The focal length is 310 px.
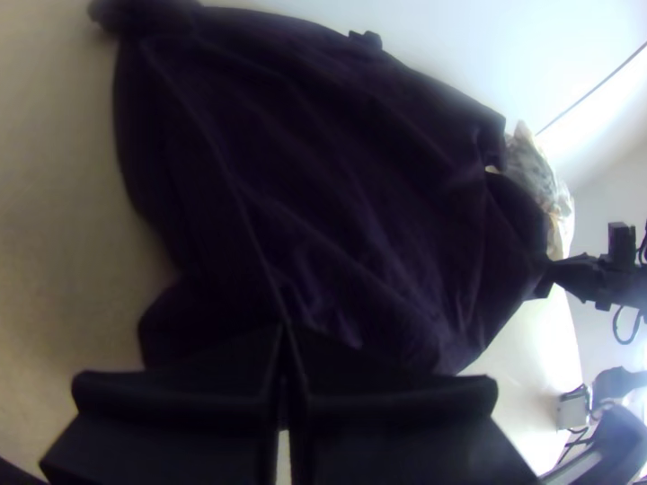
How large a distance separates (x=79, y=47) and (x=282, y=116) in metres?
0.198

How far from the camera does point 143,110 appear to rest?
6.65 inches

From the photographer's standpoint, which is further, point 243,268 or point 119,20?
point 119,20

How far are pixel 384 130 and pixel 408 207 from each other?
0.082 metres

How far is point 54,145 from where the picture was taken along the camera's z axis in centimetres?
12.8

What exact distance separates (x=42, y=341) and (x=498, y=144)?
52.9 cm

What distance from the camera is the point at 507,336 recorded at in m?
0.325

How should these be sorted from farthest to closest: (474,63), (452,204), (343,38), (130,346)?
(474,63) → (343,38) → (452,204) → (130,346)

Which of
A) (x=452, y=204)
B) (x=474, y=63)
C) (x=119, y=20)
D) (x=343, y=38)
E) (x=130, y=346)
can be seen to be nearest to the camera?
(x=130, y=346)

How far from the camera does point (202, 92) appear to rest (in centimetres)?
20.9

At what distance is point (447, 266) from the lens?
10.84 inches

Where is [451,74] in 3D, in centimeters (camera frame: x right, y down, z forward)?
(35.3, -43.9, 68.7)

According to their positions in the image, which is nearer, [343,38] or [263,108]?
[263,108]

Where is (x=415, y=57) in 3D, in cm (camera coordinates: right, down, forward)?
(23.5, -44.1, 63.0)

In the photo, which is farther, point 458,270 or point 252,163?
point 458,270

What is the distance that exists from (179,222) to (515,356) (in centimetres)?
39.8

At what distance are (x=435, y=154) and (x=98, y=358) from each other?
0.343 metres

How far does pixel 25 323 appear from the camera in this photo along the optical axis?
89 mm

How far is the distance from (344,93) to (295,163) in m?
0.109

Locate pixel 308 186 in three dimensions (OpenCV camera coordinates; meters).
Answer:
(-0.010, -0.041, 0.223)

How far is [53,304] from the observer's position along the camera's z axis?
0.336 ft

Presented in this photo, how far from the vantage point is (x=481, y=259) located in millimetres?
311

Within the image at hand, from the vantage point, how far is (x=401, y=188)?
0.941 feet
